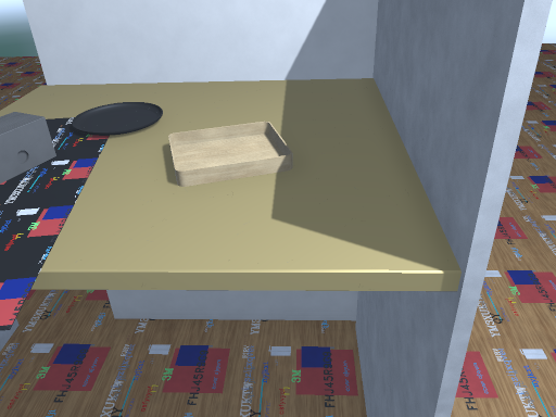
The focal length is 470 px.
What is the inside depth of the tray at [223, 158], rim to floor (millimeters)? 22 millimeters
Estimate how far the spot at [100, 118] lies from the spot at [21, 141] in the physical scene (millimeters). 220 millimeters
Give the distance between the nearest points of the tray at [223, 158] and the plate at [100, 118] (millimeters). 95 millimeters
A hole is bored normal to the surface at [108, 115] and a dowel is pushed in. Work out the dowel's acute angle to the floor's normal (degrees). 2°
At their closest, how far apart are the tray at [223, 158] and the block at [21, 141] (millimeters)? 187 millimeters
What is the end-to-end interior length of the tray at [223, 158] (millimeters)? 169 millimeters
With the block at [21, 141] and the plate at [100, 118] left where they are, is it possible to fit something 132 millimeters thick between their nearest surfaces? No
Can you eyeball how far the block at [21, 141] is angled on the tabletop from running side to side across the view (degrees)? 64°
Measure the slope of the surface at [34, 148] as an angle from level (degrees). 90°
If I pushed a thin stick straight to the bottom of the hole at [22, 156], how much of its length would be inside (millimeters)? 5 millimeters
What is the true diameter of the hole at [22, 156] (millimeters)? 21 millimeters
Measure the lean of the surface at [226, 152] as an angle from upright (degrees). 90°
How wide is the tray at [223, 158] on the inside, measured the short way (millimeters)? 146 millimeters
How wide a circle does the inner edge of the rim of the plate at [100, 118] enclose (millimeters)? 163 millimeters
